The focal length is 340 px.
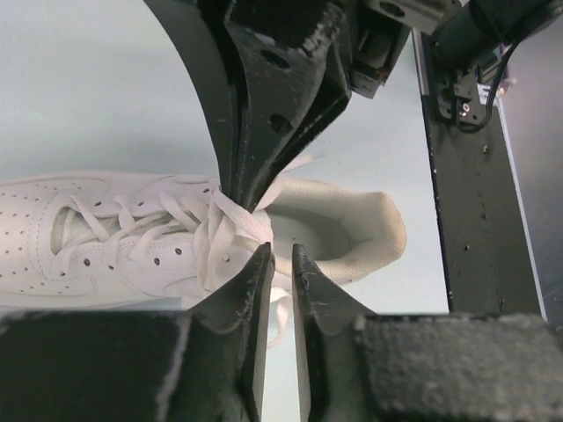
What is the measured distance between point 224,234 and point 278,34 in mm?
114

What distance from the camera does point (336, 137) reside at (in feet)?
1.157

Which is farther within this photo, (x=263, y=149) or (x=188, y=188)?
(x=188, y=188)

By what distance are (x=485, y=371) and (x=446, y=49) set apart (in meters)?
0.469

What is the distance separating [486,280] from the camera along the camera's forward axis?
36.4 cm

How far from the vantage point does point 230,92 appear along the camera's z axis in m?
0.107

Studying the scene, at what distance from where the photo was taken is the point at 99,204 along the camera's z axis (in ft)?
0.656

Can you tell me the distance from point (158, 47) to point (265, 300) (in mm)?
294

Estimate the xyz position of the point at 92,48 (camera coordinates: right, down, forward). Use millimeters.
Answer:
(-166, -143, 294)

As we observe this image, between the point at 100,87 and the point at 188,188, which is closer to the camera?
the point at 188,188

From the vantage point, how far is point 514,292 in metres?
0.371

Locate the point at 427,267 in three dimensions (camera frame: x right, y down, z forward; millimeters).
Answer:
(145, 55, 348)

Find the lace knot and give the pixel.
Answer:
(223, 234)

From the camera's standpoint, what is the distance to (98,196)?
0.202 meters

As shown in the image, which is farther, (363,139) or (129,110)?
(363,139)

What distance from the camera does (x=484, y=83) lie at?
44.0 centimetres

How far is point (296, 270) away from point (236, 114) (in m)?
0.057

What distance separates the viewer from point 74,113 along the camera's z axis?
274mm
